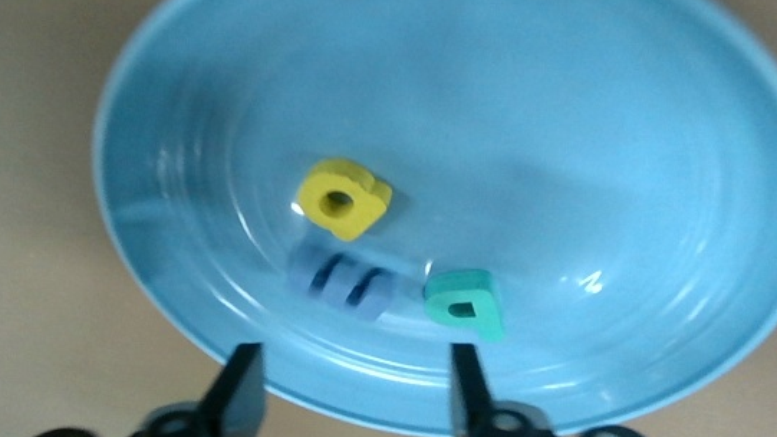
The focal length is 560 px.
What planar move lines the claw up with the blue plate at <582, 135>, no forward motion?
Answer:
6.3 centimetres to the right and 7.0 centimetres up to line up with the blue plate at <582, 135>.
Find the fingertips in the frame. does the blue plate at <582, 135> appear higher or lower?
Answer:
In the frame, the blue plate at <582, 135> appears higher than the fingertips.
